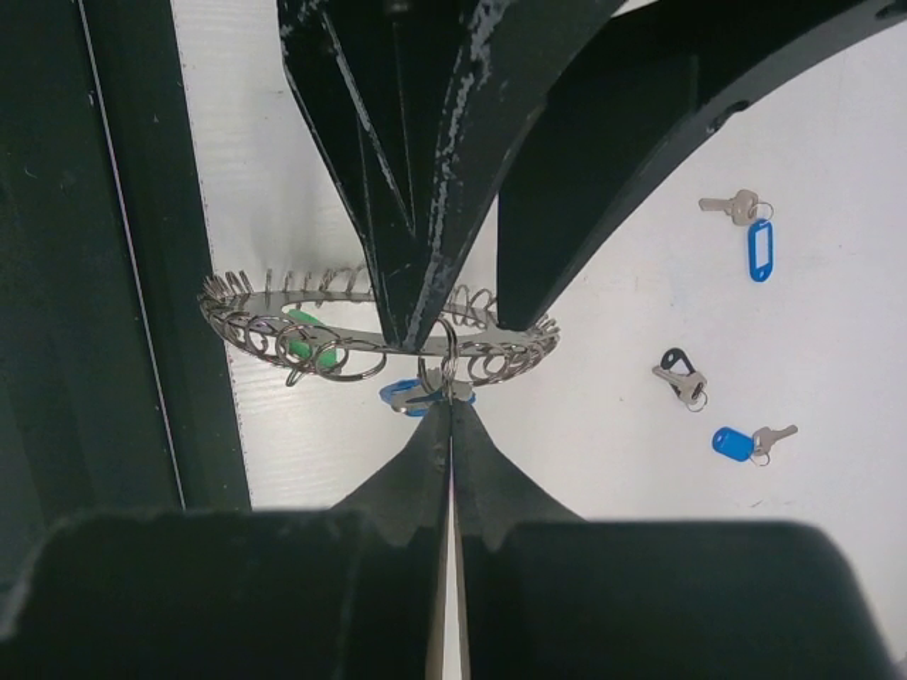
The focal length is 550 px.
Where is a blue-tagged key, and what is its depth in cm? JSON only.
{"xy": [760, 230], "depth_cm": 40.8}
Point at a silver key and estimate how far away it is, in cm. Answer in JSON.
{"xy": [741, 206], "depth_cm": 39.7}
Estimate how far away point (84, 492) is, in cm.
28.6
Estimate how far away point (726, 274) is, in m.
0.409
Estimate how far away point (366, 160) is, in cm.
13.3
